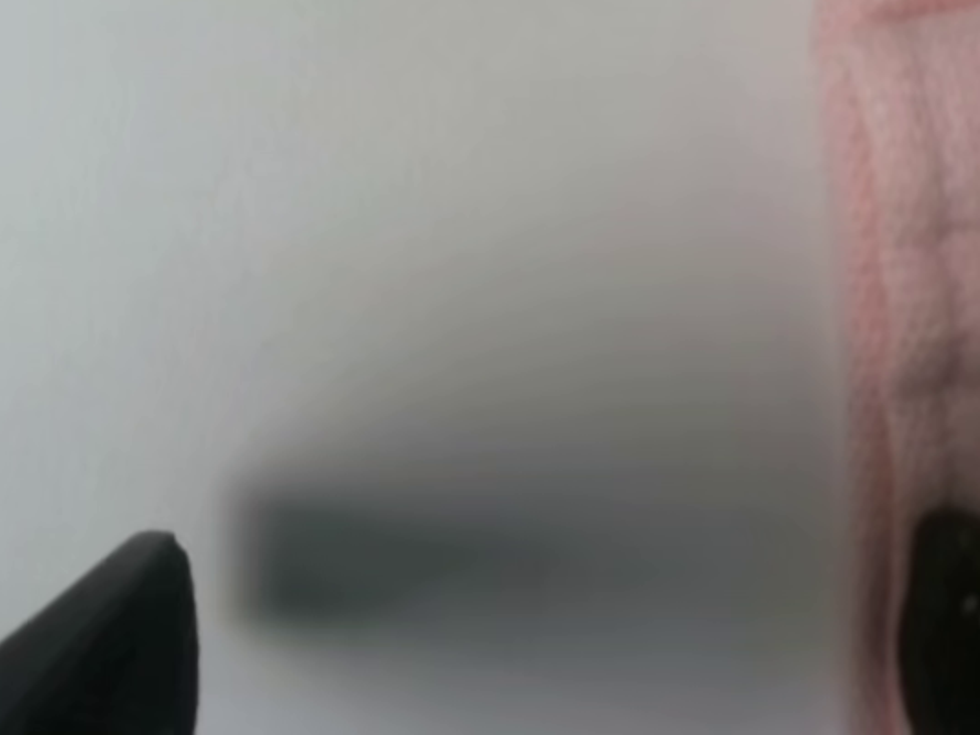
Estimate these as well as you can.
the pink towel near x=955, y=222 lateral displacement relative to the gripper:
Right 4.1 cm.
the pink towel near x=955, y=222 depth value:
11.0 cm.
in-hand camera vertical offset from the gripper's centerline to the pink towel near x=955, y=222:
Up 4.0 cm.
